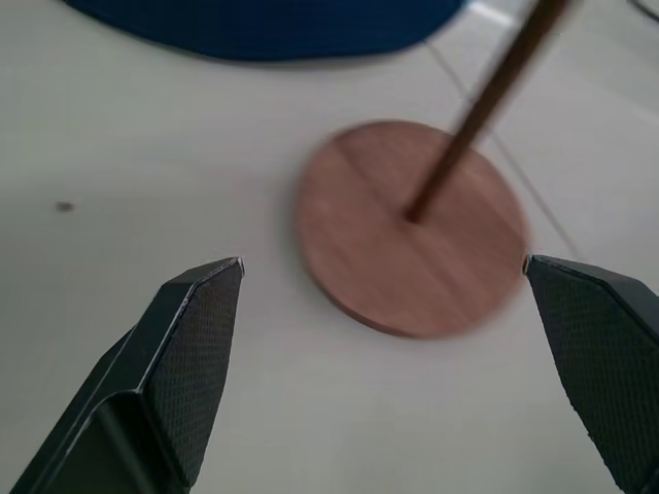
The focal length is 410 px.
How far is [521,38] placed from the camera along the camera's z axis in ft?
0.441

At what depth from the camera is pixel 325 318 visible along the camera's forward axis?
0.215 m

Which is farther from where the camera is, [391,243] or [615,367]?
[391,243]

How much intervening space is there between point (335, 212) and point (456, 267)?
78 mm

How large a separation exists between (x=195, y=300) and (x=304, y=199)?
16.8 cm

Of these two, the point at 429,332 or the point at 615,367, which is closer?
the point at 615,367

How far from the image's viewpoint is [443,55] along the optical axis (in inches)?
13.35

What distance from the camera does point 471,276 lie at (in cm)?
23.5

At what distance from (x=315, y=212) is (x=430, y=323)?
89mm

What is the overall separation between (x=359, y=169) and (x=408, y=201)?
0.036 m

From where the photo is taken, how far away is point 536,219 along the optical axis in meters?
0.278

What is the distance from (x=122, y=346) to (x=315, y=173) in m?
0.195

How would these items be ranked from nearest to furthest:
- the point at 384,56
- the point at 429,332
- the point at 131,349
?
1. the point at 131,349
2. the point at 429,332
3. the point at 384,56

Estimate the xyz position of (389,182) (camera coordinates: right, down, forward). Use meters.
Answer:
(0.041, -0.040, 0.255)

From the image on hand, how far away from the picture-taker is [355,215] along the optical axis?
23.9cm

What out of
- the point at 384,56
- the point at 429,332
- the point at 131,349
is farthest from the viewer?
the point at 384,56

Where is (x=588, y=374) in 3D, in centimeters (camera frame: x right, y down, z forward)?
(5.1, 2.4, 7.7)

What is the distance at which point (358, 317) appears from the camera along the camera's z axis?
214 millimetres

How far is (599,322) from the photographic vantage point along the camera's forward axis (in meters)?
0.074

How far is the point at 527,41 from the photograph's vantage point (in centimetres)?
13.4

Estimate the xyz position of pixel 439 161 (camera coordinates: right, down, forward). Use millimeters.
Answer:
(54, -40, 191)

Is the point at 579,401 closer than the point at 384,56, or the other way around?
the point at 579,401
